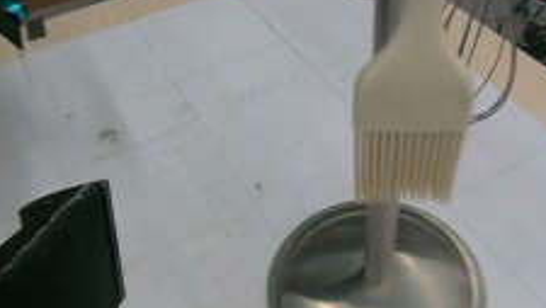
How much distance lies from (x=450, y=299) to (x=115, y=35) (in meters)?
0.455

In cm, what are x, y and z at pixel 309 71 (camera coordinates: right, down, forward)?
(3.7, -8.1, 52.7)

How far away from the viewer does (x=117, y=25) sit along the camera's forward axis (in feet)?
2.130

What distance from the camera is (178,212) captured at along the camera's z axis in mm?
420

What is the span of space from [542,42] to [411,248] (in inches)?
54.67

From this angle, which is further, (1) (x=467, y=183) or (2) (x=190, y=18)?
(2) (x=190, y=18)

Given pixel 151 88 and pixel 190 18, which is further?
pixel 190 18

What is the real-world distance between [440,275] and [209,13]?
40.8 centimetres

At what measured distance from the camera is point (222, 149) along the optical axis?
0.464 m

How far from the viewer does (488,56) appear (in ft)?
1.757

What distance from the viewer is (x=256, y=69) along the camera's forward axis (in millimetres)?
539

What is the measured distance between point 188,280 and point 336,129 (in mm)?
185

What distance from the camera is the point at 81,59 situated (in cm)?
57.8

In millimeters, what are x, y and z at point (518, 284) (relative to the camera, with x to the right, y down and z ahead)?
(168, 90, 345)

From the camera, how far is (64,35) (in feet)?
2.112

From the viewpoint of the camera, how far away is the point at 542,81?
0.509 metres

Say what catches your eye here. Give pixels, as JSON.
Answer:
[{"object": "brush", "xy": [408, 120]}]

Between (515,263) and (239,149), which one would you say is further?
(239,149)
